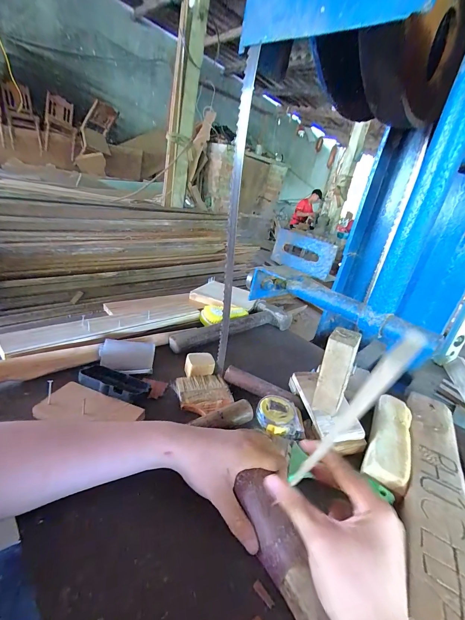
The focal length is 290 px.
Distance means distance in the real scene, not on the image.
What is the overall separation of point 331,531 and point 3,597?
0.44m

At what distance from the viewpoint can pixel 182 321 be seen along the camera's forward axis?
2.261ft

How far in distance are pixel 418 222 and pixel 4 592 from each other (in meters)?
0.67

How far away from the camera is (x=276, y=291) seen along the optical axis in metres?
0.45

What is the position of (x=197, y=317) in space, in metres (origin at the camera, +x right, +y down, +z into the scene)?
(-0.087, 0.018, 0.712)

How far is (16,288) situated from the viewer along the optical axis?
1332mm

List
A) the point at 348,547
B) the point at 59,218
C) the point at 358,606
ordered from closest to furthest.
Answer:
the point at 358,606 < the point at 348,547 < the point at 59,218

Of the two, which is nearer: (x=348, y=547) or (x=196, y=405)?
(x=348, y=547)

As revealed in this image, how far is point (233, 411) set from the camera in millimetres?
417

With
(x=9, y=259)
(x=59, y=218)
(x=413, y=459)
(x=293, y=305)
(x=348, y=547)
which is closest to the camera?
(x=348, y=547)

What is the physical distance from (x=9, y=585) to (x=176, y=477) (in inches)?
10.72

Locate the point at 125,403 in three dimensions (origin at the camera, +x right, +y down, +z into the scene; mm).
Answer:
(-159, 140, 427)

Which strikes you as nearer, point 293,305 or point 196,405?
point 196,405

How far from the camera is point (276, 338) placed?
2.441 ft

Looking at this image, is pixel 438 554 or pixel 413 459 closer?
pixel 438 554

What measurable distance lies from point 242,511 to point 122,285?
1528 mm

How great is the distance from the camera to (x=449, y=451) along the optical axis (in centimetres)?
43.7

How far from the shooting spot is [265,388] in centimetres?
50.6

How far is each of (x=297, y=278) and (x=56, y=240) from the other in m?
1.53

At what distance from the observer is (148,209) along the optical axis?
1807mm

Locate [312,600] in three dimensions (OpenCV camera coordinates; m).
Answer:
(0.067, 0.245, 0.241)

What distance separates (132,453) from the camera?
0.31 m

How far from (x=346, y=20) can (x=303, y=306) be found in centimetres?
237.9
